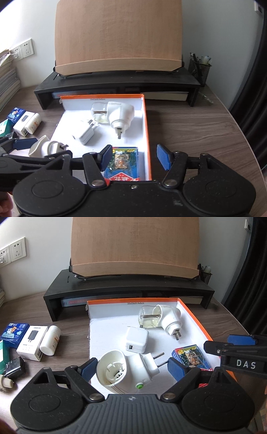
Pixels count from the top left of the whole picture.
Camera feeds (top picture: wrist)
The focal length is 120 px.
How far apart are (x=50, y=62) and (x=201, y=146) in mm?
633

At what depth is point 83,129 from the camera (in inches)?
9.43

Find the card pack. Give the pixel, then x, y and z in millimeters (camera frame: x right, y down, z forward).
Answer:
(124, 163), at (-16, 77, 198)

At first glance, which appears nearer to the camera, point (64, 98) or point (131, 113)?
point (131, 113)

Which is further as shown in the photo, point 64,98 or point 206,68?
point 206,68

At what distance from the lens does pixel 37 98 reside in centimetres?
30.1

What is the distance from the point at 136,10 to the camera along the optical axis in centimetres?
24.8

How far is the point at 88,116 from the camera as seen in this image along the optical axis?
308 mm

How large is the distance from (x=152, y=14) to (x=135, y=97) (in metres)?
0.248

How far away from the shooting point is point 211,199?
38 millimetres

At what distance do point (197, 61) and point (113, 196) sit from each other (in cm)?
47.6

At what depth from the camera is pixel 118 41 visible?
0.293m

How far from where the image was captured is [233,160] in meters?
0.205

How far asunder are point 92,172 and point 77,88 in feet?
0.922

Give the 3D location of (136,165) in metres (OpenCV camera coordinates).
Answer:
(0.004, 0.080, 0.195)

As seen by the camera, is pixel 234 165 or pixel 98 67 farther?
pixel 98 67

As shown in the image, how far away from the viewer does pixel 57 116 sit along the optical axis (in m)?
0.311

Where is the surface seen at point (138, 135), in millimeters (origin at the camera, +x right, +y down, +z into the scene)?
(9, 39, 262)
